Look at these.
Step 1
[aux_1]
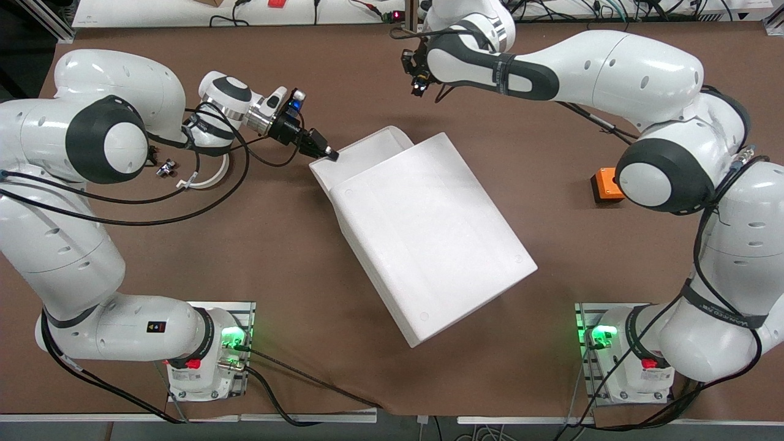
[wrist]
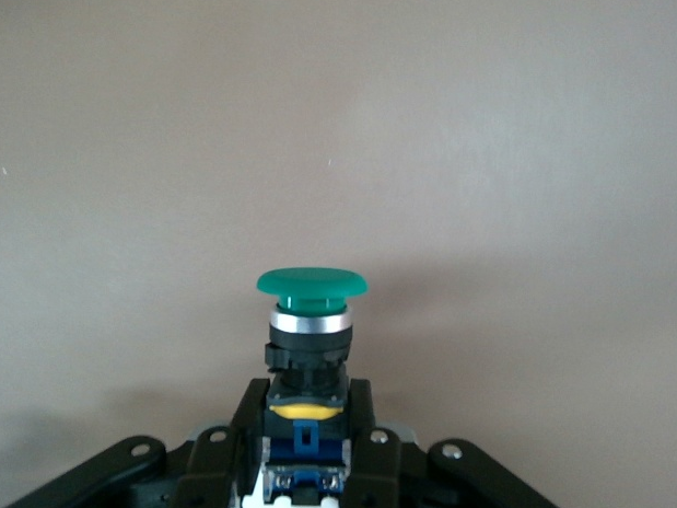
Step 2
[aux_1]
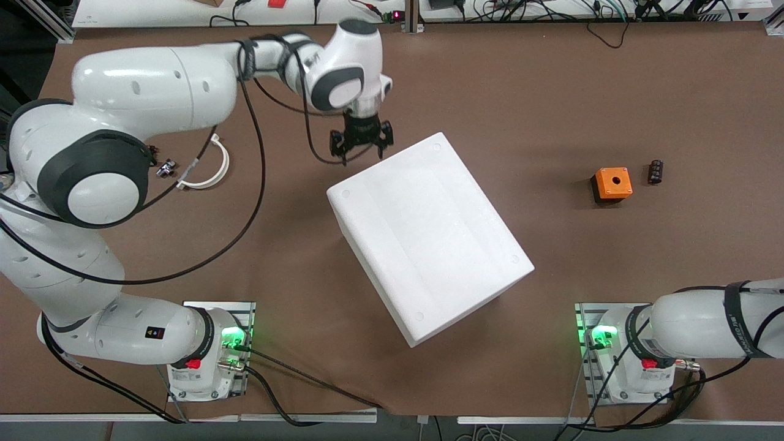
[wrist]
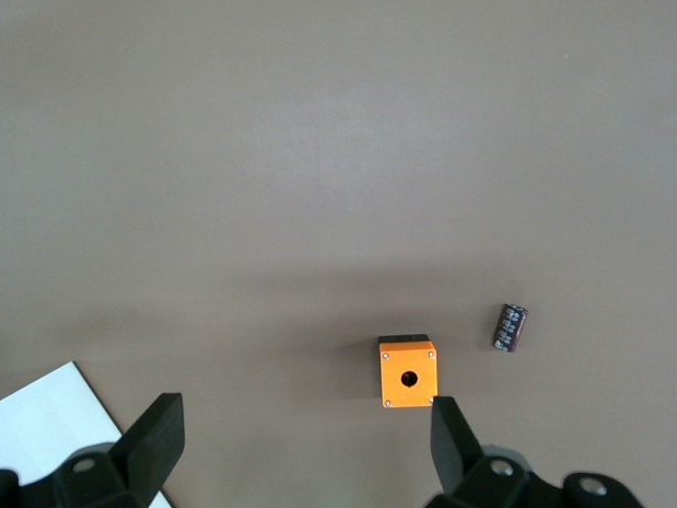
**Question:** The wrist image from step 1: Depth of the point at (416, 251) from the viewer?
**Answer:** approx. 321 millimetres

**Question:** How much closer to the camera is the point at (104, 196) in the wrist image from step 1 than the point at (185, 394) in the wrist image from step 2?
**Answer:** 261 millimetres

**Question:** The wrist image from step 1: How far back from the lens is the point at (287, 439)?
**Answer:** approx. 138 millimetres

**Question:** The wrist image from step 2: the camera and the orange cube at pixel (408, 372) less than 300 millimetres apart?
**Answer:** no

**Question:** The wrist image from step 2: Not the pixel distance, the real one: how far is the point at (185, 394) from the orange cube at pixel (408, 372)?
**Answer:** approx. 334 millimetres

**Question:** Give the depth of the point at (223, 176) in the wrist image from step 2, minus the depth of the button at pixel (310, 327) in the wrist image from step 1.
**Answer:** 444 millimetres

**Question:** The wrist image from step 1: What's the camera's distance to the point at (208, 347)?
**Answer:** approx. 363 millimetres

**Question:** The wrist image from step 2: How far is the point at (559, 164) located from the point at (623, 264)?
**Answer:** approx. 167 millimetres

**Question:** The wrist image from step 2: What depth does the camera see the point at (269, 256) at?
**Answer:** approx. 596 millimetres

